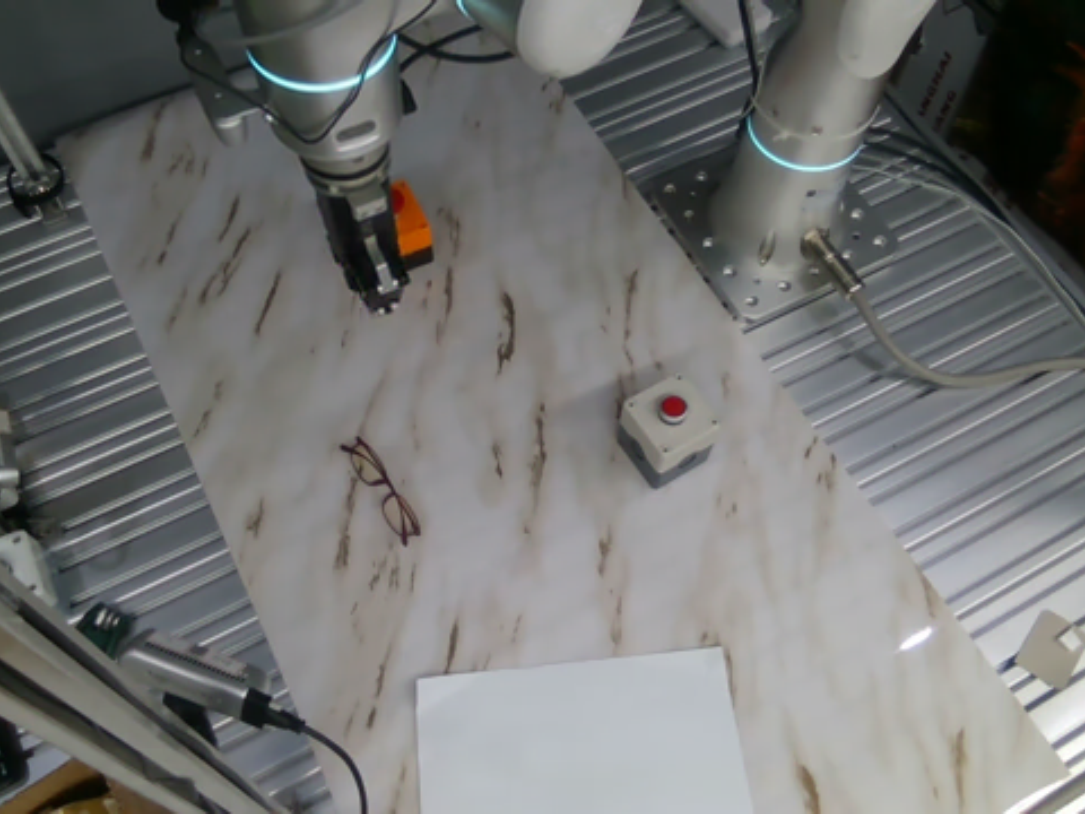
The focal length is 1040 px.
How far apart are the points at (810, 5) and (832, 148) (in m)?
0.170
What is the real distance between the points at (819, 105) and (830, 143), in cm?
5.7
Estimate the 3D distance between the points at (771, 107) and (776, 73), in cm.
3.7
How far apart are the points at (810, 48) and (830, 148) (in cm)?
12.4
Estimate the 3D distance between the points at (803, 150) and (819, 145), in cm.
1.6
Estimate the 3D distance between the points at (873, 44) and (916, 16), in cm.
4.8
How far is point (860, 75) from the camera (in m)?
0.975
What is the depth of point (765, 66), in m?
1.041
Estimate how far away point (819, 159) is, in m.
1.074
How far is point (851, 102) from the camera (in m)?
1.007
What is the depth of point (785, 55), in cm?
100.0
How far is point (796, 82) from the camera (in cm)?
100.2
